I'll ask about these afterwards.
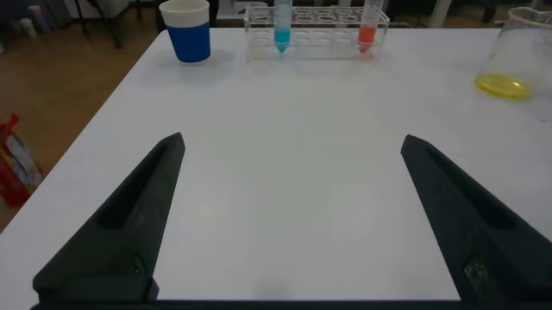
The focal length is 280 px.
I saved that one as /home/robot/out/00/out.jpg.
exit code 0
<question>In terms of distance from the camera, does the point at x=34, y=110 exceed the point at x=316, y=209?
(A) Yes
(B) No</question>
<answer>(A)</answer>
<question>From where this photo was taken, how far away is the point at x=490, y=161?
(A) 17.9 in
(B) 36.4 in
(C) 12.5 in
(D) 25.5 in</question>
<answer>(C)</answer>
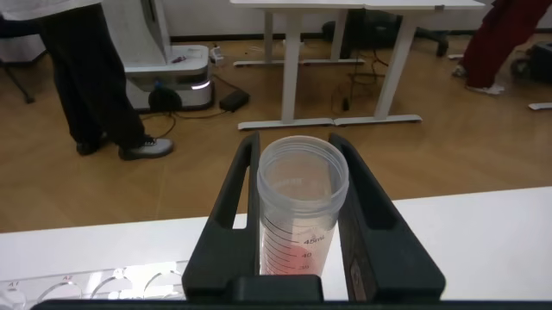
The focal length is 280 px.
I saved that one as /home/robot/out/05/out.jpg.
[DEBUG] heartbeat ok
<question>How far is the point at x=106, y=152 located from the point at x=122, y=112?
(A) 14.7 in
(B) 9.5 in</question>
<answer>(A)</answer>
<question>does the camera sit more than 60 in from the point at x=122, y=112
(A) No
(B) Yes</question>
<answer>(A)</answer>
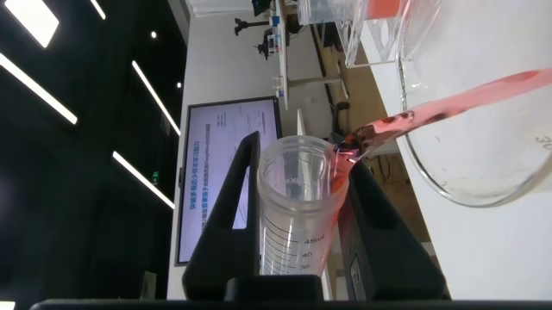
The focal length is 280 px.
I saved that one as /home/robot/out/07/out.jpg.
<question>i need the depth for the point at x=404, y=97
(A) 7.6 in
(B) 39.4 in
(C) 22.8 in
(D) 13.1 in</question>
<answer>(D)</answer>
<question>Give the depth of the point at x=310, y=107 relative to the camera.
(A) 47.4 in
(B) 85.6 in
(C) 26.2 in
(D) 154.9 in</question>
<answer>(D)</answer>
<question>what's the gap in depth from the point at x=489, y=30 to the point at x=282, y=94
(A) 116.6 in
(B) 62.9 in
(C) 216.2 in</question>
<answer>(A)</answer>
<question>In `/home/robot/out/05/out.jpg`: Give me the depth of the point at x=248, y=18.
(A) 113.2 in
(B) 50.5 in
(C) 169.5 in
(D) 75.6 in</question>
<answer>(A)</answer>
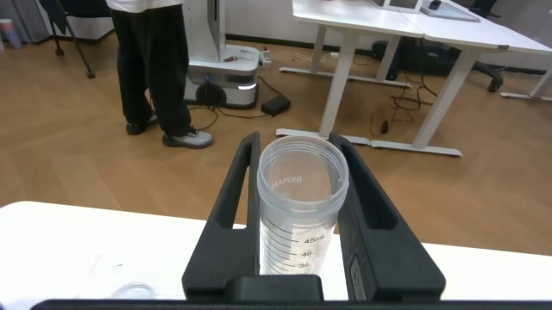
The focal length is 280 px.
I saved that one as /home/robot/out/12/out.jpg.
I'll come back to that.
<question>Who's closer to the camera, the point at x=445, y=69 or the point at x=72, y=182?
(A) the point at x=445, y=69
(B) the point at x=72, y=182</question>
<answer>(B)</answer>
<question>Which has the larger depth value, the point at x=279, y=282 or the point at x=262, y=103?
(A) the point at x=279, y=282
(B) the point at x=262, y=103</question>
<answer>(B)</answer>
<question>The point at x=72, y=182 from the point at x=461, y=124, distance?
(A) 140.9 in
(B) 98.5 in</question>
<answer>(B)</answer>
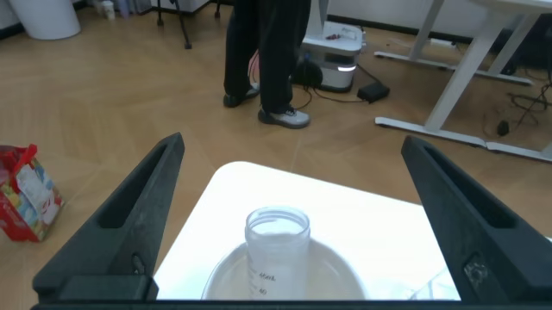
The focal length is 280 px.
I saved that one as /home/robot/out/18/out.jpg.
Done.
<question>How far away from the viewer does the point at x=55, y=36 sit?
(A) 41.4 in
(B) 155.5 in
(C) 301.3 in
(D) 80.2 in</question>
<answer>(D)</answer>
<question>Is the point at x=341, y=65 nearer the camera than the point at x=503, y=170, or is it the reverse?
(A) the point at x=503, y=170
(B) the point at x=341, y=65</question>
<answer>(A)</answer>
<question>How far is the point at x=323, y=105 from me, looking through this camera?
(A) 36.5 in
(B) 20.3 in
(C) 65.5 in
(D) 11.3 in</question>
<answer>(C)</answer>
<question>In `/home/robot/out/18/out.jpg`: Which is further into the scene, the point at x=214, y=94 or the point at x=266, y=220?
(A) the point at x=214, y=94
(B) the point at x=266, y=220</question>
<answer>(A)</answer>
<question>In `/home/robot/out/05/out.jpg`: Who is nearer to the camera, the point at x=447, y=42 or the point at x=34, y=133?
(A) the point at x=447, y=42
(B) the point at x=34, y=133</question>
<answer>(B)</answer>
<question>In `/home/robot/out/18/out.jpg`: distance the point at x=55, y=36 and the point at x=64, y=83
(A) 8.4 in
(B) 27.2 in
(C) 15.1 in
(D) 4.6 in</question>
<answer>(B)</answer>
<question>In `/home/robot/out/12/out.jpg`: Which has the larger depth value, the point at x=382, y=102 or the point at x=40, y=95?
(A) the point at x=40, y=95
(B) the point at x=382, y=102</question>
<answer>(B)</answer>
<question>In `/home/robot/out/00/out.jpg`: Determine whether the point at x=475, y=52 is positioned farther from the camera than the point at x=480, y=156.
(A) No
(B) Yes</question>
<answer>(B)</answer>
